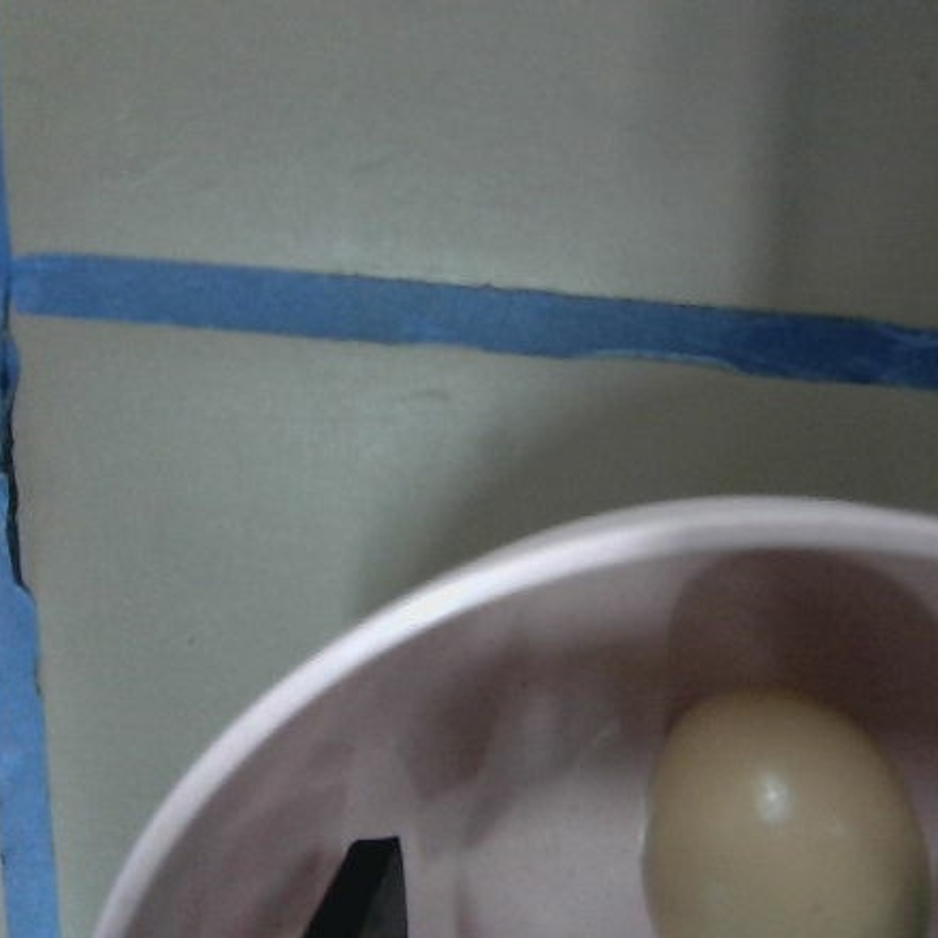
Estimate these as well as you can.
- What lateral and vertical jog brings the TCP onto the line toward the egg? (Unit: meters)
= right by 0.013 and up by 0.014
